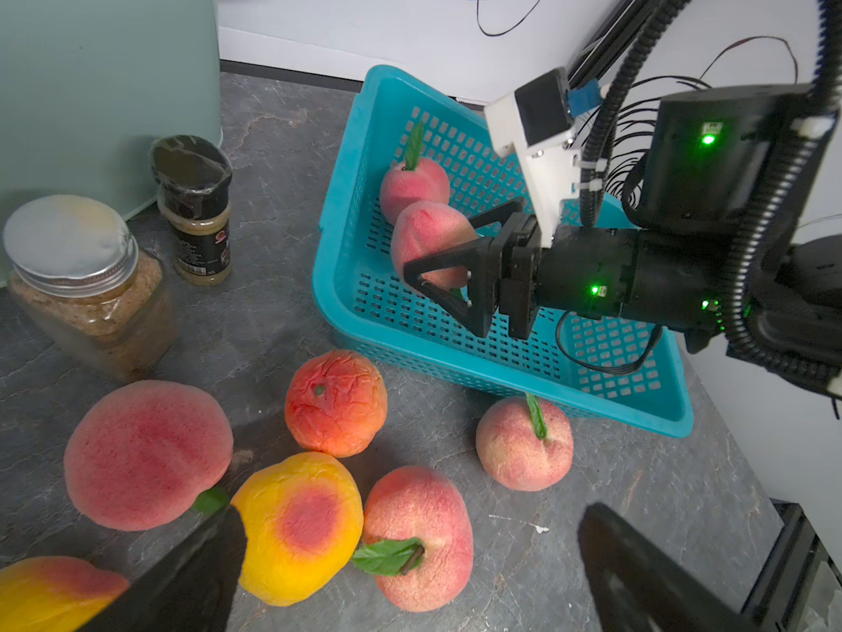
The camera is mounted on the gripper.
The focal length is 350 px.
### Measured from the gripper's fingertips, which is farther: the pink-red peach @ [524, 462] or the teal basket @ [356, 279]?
The teal basket

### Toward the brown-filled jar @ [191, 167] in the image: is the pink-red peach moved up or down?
Up

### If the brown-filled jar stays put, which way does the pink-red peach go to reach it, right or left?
Left

